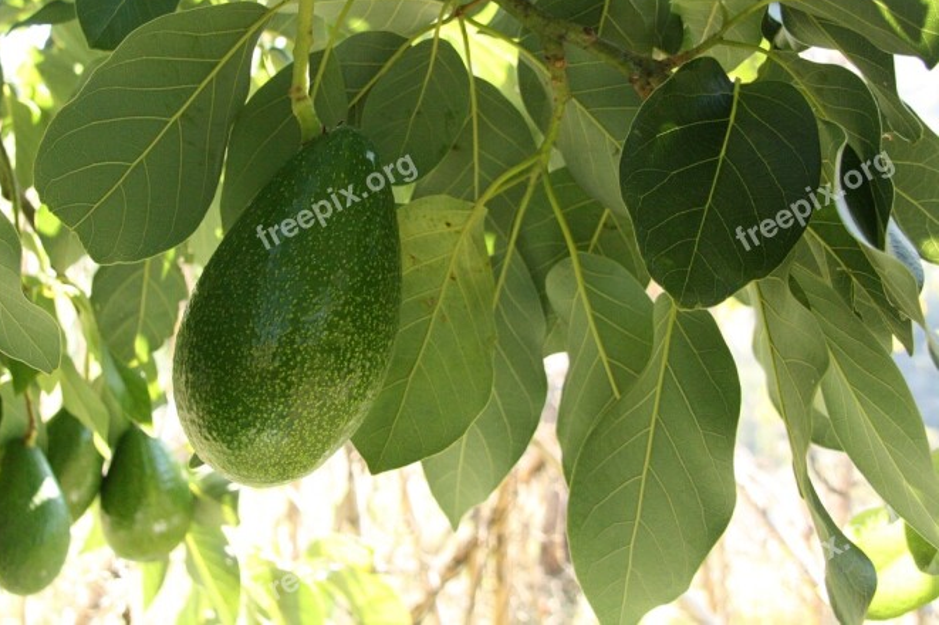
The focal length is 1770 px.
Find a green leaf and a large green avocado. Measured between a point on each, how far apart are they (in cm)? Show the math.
Green leaf: at (794, 405), depth: about 70.1 cm
Large green avocado: at (293, 318), depth: about 64.0 cm
Gap across the image: about 19.9 cm
Depth gap = 70.1 - 64.0 = 6.1 cm
Distance = sqrt(gap across the image^2 + depth gap^2) = sqrt(19.9^2 + 6.1^2) = 20.8 cm
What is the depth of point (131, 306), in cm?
101.4
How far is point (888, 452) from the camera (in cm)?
72.6
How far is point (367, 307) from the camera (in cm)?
65.3
